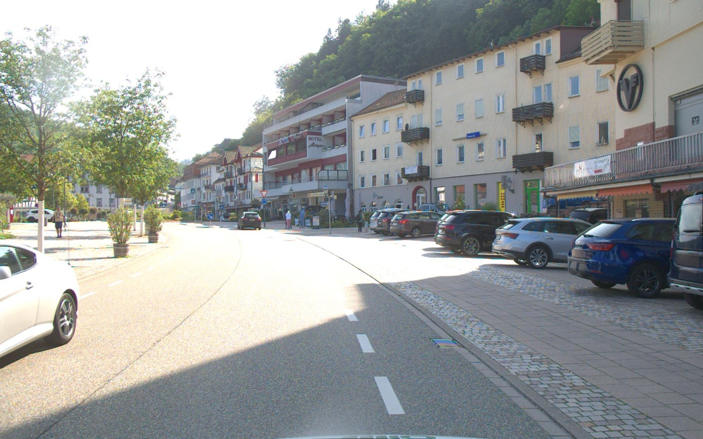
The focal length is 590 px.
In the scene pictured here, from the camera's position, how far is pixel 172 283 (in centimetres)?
1398

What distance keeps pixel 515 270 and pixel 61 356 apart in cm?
1238

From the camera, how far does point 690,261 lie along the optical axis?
29.6ft

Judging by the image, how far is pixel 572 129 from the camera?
146ft

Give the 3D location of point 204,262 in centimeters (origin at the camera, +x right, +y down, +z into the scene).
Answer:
(-517, 149, 2000)

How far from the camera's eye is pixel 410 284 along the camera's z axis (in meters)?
13.6

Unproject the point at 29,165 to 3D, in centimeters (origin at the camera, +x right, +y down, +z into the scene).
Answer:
(-965, -140, 1739)

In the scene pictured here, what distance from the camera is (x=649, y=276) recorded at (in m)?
10.8

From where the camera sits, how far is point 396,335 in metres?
7.80

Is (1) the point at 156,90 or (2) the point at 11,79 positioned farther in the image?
(1) the point at 156,90

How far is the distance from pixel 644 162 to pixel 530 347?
14364 mm

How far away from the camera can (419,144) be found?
6025cm

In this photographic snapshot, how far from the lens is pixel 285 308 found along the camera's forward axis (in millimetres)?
9950

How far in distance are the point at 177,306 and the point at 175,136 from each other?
20.8 metres

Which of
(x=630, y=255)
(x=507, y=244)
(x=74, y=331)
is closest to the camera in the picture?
(x=74, y=331)

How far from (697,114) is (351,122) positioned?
54.6 metres

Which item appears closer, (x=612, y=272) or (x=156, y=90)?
(x=612, y=272)

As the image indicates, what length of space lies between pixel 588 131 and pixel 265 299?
38334 mm

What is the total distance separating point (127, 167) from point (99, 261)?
721cm

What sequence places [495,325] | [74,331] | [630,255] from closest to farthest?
[74,331] < [495,325] < [630,255]

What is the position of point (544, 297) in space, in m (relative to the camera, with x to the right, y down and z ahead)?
(3.52, 1.46, 11.11)

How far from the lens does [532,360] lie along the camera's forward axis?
6.39m

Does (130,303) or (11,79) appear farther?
(11,79)
